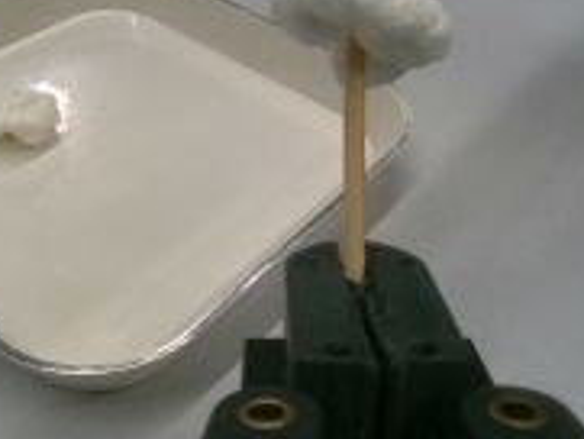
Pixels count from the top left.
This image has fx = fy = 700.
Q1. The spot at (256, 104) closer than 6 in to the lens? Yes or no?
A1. no

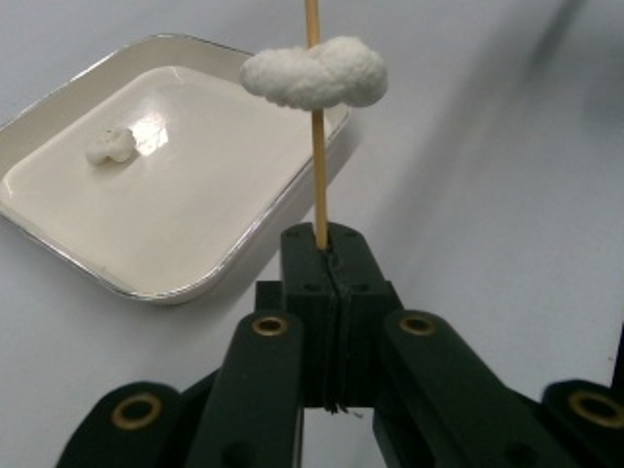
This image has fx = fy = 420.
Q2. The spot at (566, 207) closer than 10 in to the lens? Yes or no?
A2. yes

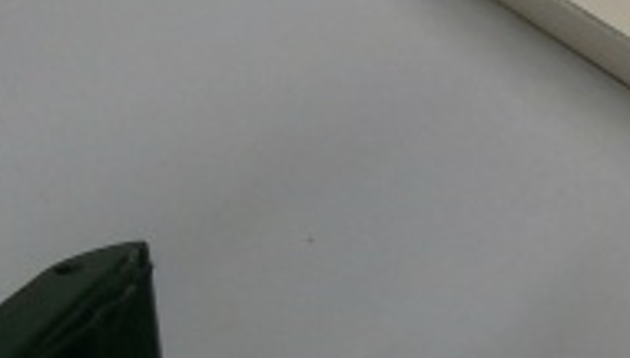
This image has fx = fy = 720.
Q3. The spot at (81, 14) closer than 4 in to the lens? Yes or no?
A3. no

